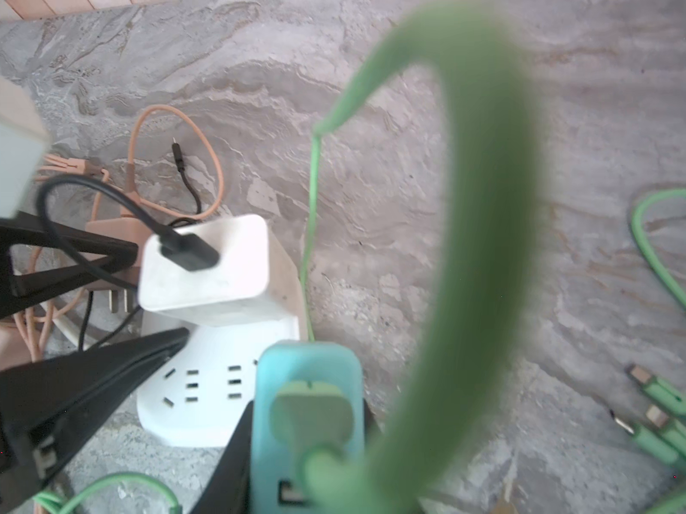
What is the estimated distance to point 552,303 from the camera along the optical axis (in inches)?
7.07

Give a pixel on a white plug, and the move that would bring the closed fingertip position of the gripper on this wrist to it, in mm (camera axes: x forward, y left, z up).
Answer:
(241, 259), offset (11, 22, 48)

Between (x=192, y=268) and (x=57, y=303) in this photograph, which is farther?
(x=57, y=303)

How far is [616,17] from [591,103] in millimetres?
69

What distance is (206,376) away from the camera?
14.7 cm

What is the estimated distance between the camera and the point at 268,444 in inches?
2.53

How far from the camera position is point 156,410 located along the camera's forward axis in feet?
0.47

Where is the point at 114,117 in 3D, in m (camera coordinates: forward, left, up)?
(0.247, 0.224, 0.129)

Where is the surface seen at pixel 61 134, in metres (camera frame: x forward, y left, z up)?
(0.248, 0.287, 0.117)

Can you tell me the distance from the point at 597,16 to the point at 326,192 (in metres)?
0.22

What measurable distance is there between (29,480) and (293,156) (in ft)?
0.70

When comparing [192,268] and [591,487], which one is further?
[591,487]

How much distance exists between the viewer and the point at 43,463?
96mm

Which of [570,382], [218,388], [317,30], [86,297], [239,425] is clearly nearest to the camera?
[239,425]

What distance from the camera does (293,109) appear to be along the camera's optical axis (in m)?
0.23

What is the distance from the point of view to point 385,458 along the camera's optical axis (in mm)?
73

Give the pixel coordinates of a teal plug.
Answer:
(308, 391)

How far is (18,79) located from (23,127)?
0.42m

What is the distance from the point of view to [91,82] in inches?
10.41
